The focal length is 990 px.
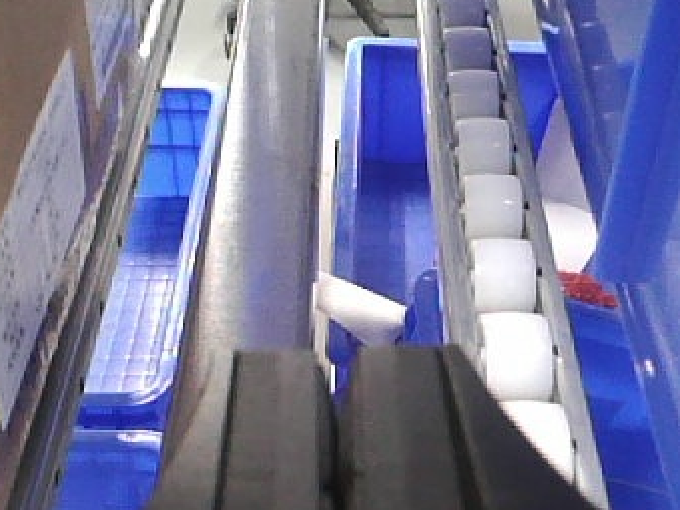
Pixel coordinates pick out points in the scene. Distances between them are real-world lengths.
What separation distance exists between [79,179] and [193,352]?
73 millimetres

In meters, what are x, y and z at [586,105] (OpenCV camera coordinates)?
(0.100, -0.061, 0.402)

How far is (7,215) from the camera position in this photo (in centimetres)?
24.9

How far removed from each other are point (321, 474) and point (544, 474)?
1.9 cm

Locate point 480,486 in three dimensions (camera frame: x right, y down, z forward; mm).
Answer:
(11, 19, 84)

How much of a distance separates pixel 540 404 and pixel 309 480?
25.7 cm

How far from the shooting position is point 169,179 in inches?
50.07

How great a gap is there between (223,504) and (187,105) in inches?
45.11

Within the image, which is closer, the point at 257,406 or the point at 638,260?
the point at 257,406

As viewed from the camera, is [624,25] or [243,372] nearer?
[243,372]

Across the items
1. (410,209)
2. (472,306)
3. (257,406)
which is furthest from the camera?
(410,209)

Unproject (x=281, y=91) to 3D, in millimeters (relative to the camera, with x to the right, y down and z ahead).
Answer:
(-24, -69, 413)

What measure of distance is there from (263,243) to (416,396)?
249mm

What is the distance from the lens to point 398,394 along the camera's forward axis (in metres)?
0.099

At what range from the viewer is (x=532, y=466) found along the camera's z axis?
8.8 cm

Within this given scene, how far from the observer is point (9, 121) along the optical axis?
0.786ft

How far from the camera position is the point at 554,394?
34.0cm

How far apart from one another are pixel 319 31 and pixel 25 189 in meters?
0.240

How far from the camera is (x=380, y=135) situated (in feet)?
3.865

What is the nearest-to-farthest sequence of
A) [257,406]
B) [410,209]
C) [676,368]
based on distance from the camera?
[257,406], [676,368], [410,209]

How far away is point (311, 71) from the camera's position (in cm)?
43.8

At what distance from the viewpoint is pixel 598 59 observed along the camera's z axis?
1.249 feet

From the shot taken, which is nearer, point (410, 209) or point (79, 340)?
point (79, 340)
